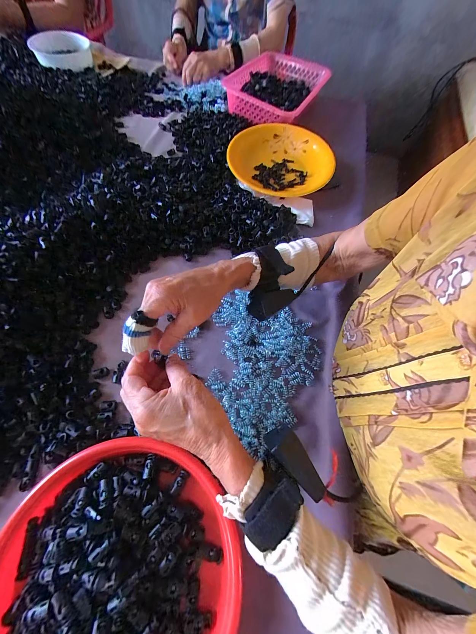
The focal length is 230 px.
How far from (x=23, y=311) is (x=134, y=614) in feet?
1.22

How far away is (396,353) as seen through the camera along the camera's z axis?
230 mm

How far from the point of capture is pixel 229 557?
0.26 metres

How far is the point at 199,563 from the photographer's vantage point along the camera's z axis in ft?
0.85

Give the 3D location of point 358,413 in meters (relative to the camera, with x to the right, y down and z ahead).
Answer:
(0.132, 0.106, 0.255)

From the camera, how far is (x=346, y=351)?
29.7 centimetres

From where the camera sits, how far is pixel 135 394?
21.3cm

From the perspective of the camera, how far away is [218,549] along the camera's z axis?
0.884 feet

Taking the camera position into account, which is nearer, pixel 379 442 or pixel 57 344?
pixel 379 442

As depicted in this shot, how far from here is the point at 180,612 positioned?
0.786 feet

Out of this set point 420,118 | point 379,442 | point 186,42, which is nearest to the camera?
point 379,442

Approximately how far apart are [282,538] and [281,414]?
158 mm

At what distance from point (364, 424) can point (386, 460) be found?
0.128ft

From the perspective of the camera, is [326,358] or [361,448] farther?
[326,358]

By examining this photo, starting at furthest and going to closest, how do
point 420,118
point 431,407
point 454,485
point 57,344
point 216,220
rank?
point 420,118
point 216,220
point 57,344
point 431,407
point 454,485

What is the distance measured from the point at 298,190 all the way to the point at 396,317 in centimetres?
41.3

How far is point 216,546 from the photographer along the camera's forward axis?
270 mm

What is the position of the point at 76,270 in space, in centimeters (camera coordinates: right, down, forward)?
(-26.0, -7.6, 37.6)

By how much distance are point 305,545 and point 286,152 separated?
739 mm

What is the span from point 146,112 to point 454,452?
943mm

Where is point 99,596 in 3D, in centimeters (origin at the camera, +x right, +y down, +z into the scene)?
(-13.4, 27.1, 22.6)

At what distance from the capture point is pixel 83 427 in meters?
0.30
